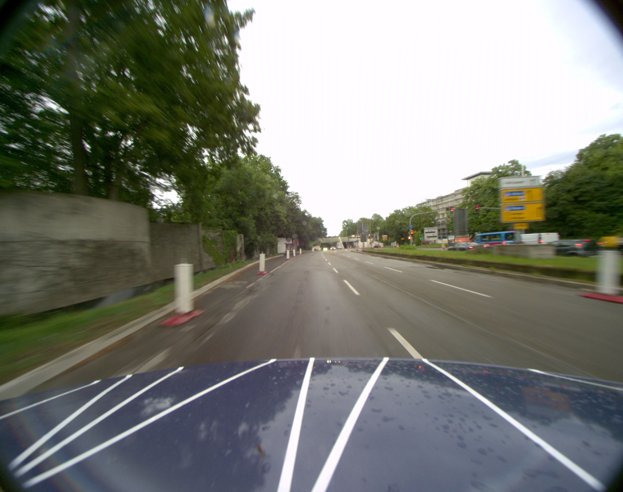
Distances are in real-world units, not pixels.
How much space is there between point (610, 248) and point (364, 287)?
6542 millimetres

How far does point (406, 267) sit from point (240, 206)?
78.5 ft

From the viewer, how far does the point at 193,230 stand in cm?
1537

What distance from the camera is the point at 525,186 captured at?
463 inches

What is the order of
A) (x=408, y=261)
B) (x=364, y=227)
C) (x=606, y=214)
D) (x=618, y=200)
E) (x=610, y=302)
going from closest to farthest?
(x=610, y=302) < (x=408, y=261) < (x=618, y=200) < (x=606, y=214) < (x=364, y=227)

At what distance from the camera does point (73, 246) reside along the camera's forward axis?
7.05m

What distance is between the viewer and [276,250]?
49.5 metres

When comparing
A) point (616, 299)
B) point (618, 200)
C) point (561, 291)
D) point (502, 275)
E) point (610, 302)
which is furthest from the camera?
point (618, 200)

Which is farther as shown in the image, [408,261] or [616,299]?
[408,261]

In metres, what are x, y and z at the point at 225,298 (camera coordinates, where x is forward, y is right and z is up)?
(7.52, -2.99, -1.72)

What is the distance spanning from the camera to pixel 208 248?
1932cm

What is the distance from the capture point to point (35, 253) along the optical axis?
21.3ft

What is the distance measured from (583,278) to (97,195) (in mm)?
20753

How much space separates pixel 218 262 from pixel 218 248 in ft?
4.30

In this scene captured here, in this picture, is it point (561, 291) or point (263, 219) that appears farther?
point (263, 219)

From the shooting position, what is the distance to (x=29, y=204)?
21.1ft

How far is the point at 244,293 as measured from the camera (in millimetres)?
8311

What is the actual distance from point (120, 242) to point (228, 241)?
1631 cm

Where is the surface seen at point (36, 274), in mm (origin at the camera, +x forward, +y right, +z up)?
(6514, -8235, -783)

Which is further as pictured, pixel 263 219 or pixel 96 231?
pixel 263 219

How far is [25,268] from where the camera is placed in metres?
6.38

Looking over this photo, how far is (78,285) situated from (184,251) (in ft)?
26.5

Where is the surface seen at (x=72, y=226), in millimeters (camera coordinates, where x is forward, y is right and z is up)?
(7047, -7728, 695)
